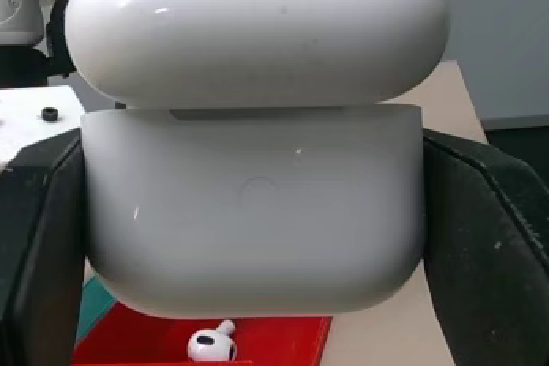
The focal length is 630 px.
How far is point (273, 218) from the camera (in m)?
0.085
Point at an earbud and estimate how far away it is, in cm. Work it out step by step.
Pixel: (210, 344)
Endpoints: (190, 340), (231, 340)
Span in the image = 231 − 190 = 41 px
True span ≈ 1.7 cm
Depth = focal length × true span ÷ span in the image = 630 × 1.7 ÷ 41 = 26.1 cm
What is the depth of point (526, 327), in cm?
6.4
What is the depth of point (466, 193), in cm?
8.0
